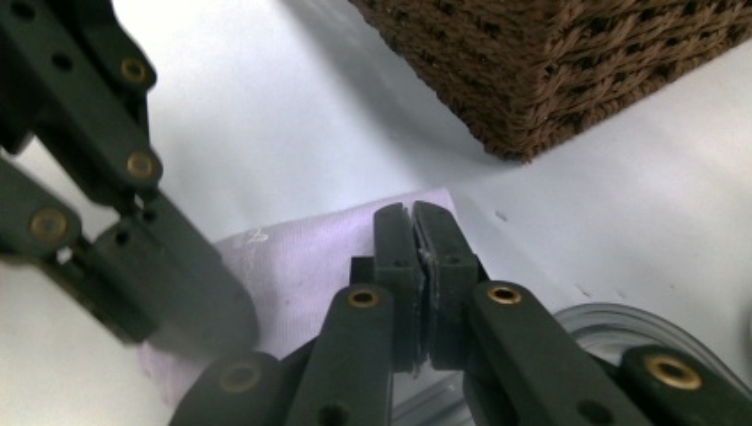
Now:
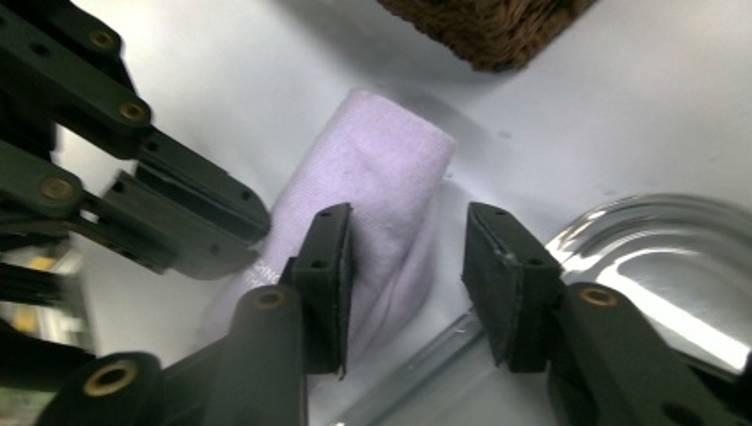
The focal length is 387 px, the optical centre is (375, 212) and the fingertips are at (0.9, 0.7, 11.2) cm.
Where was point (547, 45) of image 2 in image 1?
[551, 149]
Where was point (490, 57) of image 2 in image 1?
[505, 146]
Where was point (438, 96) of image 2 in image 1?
[446, 167]
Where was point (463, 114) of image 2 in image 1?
[467, 189]
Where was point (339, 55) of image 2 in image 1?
[357, 97]
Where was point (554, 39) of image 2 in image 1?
[557, 146]
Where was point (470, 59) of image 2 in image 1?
[485, 141]
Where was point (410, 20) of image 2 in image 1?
[435, 88]
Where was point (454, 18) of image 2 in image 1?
[483, 102]
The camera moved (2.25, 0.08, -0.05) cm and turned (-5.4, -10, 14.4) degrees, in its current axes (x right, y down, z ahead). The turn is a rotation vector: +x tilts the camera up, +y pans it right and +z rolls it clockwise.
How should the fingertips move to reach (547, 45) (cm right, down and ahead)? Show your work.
In image 1: (551, 149)
Lens distortion: small
Without the rotation = (551, 149) rotated by (5.4, 10, -14.4) degrees = (616, 46)
Disparity in x = 616 - 547 = 69 px
Pixels from centre = 616 - 375 = 241 px
Depth = (focal length * move right - pixels from centre * move ahead) / disparity = (387 * 2.25 - 241 * (-0.05)) / 69 = (870.75 - (-12.05)) / 69 = 882.8 / 69 = 12.8 cm
Right of the camera = (x - centre x) * depth / focal length = (547 - 375) * 12.8 / 387 = 5.7 cm
Down from the camera = (y - centre y) * depth / focal length = (45 - 212) * 12.8 / 387 = -5.5 cm
From the fingertips = (right, down, depth) - fingertips = (5.7, -5.5, 12.8) - (0.9, 0.7, 11.2) = (4.8, -6.2, 1.6) cm
Between the fingers? no
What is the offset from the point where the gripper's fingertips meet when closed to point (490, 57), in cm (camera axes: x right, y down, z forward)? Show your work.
In image 1: (505, 146)
Lens distortion: small
Without the rotation = (505, 146) rotated by (5.4, 10, -14.4) degrees = (561, 59)
Disparity in x = 561 - 490 = 71 px
Pixels from centre = 561 - 375 = 186 px
Depth = (focal length * move right - pixels from centre * move ahead) / disparity = (387 * 2.25 - 186 * (-0.05)) / 71 = (870.75 - (-9.3)) / 71 = 880.05 / 71 = 12.4 cm
Right of the camera = (x - centre x) * depth / focal length = (490 - 375) * 12.4 / 387 = 3.7 cm
Down from the camera = (y - centre y) * depth / focal length = (57 - 212) * 12.4 / 387 = -5.0 cm
From the fingertips = (right, down, depth) - fingertips = (3.7, -5.0, 12.4) - (0.9, 0.7, 11.2) = (2.8, -5.7, 1.2) cm
Between the fingers? no
